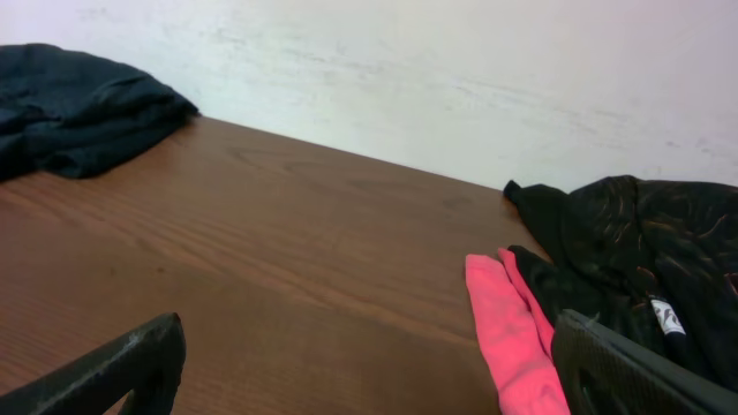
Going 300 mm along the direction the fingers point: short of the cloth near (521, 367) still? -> No.
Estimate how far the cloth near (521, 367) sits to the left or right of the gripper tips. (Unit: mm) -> 124 mm to the right.
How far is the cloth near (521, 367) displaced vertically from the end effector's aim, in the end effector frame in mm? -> 170 mm down.
